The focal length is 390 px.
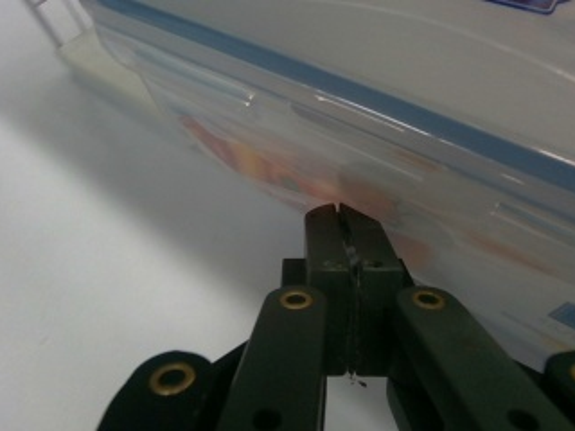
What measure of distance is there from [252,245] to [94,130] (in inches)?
4.24

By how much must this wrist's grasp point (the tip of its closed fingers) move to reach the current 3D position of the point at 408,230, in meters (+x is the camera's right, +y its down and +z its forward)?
(0.025, -0.002, 0.010)

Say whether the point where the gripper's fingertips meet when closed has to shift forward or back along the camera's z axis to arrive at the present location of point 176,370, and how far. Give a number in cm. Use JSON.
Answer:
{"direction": "back", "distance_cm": 5.1}

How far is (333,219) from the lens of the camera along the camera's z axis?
0.105 meters

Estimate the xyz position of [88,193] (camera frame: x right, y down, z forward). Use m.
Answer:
(-0.088, -0.010, 0.177)

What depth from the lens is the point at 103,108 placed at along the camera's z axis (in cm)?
20.5

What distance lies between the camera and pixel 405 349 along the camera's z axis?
0.067m

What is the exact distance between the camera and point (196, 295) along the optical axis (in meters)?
0.146

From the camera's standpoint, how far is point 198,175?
0.175 metres

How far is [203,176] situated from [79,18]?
15.8 cm

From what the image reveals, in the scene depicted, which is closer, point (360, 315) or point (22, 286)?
point (360, 315)

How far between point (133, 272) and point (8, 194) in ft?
0.260

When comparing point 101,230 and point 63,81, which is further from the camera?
point 63,81

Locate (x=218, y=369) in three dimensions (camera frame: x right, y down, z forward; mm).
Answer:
(-11, 24, 61)

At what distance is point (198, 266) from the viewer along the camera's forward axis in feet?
0.498

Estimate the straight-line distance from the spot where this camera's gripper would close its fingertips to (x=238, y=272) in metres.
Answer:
0.051

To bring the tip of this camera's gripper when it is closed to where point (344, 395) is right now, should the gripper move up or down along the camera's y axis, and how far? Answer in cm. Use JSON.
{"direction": "down", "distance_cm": 5.0}

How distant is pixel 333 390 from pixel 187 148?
0.122 m

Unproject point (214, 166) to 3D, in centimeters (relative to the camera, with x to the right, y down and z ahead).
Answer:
(-3.2, -2.2, 17.6)

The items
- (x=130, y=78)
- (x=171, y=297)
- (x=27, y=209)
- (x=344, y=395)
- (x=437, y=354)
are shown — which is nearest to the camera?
(x=437, y=354)

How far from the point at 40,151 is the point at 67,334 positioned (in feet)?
0.322

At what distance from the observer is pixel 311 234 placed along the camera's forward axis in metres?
0.093

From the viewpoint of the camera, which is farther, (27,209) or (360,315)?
(27,209)

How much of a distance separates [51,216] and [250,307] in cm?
10.0

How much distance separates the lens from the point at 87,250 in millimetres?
161

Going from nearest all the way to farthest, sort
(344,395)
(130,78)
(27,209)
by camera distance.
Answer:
(344,395) → (27,209) → (130,78)

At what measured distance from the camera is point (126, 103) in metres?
0.204
